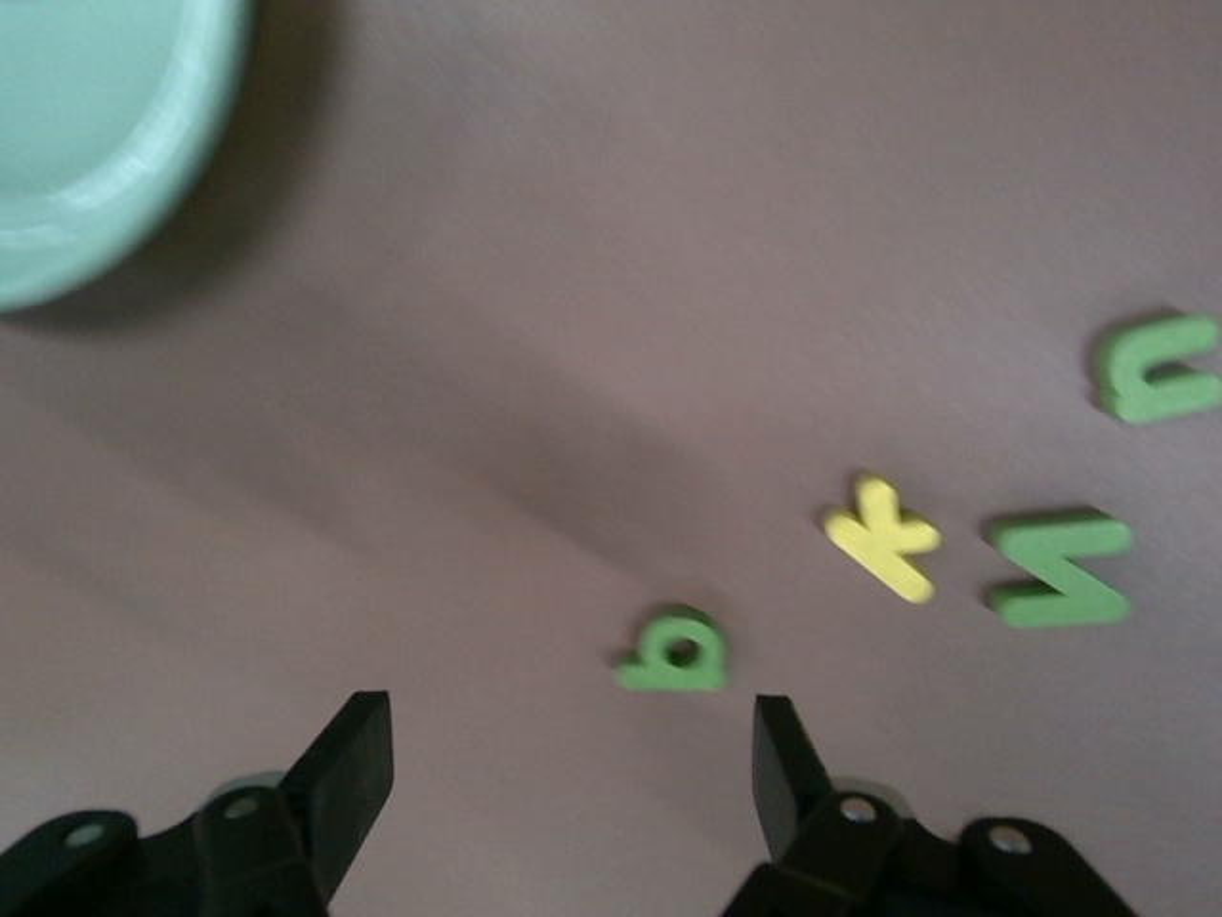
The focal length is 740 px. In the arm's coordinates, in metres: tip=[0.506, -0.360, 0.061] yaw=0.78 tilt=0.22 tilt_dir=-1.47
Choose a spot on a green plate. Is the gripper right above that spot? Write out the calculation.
Green plate: pixel (117, 86)
Spot straight below the gripper: (613, 611)
Offset right in the image ≈ -0.132 m
Offset up in the image ≈ 0.154 m
Image right, in the arm's axes = (cos(yaw), sin(yaw)) = (cos(0.78), sin(0.78)) = (0.711, 0.703)
Image up, in the arm's axes = (-sin(yaw), cos(yaw)) = (-0.703, 0.711)
Move = offset right × image right + offset up × image up = -0.132 × (0.711, 0.703) + 0.154 × (-0.703, 0.711) = (-0.202, 0.017) m
Target = tip + move = (0.506, -0.360) + (-0.202, 0.017) = (0.304, -0.343) m
Distance to move = √((-0.202)² + 0.017²) = 0.203 m
Lined up (within 0.02 m)? 0.203 ≥ 0.02, so no
